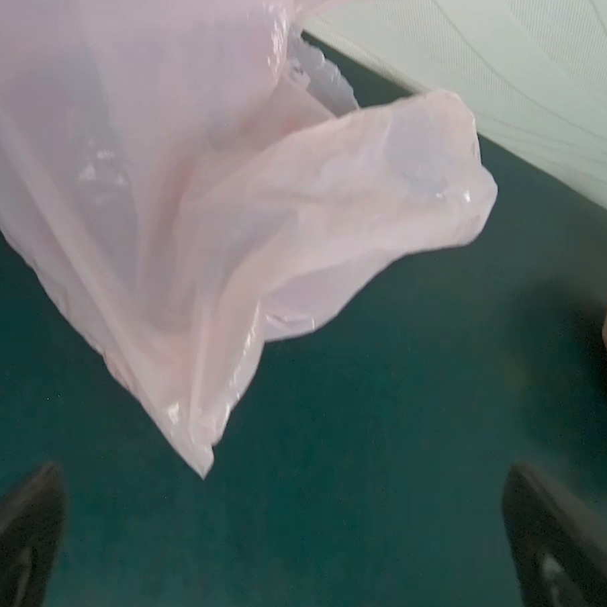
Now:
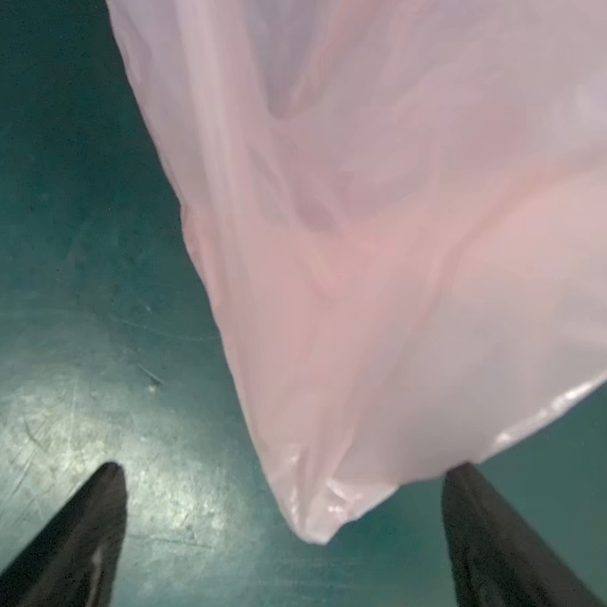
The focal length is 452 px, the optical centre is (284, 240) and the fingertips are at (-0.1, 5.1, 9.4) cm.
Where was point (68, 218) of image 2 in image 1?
[34, 398]
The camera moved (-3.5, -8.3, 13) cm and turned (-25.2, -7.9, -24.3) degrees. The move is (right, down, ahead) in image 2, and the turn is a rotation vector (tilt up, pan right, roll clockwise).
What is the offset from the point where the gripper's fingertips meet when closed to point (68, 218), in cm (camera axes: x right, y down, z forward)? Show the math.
Match in image 1: (34, 398)
Lens distortion: small, but non-square pixels can throw off triangulation
Depth: about 14.1 cm
Right of the camera = (x - centre x) * depth / focal length = (68 - 284) * 14.1 / 452 = -6.7 cm
Down from the camera = (y - centre y) * depth / focal length = (218 - 240) * 14.1 / 452 = -0.7 cm
Offset = (right, down, depth) - fingertips = (-6.7, -0.7, 14.1) - (-0.1, 5.1, 9.4) = (-6.6, -5.8, 4.7) cm
Is that point where the fingertips would close? no
